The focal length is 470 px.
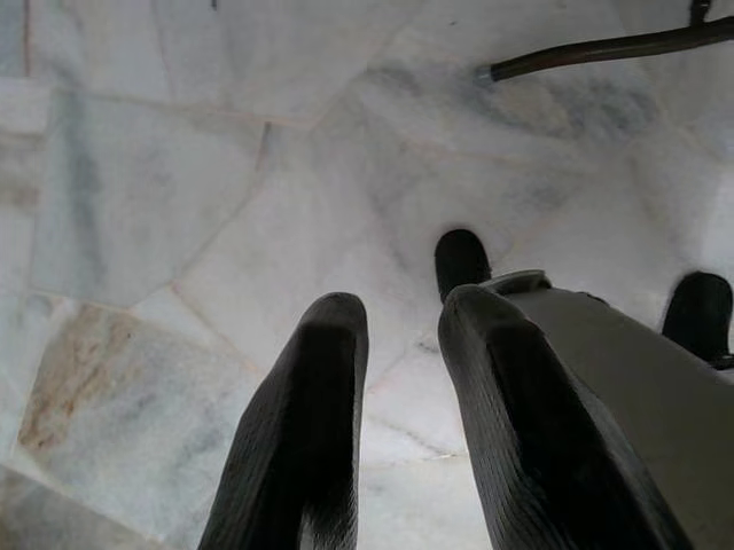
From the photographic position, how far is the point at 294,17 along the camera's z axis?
660 millimetres

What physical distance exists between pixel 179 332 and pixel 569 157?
24.29 inches

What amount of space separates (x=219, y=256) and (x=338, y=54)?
33.8 centimetres

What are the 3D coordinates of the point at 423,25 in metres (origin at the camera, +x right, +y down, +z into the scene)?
(0.072, -0.340, 0.635)

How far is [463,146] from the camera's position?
2.088 feet

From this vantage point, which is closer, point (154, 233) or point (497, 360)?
point (497, 360)

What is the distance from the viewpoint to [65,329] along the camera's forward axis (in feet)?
2.446

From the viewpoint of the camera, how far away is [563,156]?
24.40 inches

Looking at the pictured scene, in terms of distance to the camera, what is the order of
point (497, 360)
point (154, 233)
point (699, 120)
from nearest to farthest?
point (497, 360), point (699, 120), point (154, 233)

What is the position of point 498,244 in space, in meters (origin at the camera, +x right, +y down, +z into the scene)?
(0.173, -0.040, 0.636)

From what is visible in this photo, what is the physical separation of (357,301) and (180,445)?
2.418ft

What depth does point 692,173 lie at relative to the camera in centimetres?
60.2

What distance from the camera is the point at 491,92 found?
0.628 meters

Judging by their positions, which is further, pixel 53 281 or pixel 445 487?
pixel 53 281

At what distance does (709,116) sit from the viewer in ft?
1.956

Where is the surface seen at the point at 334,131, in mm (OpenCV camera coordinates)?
(-52, -203, 661)

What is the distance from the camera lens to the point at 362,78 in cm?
65.1

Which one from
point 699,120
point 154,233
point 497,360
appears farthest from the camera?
point 154,233

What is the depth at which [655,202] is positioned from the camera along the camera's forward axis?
23.98 inches

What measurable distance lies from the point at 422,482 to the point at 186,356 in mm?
400

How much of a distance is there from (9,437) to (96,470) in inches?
6.49

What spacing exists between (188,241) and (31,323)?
0.311 metres
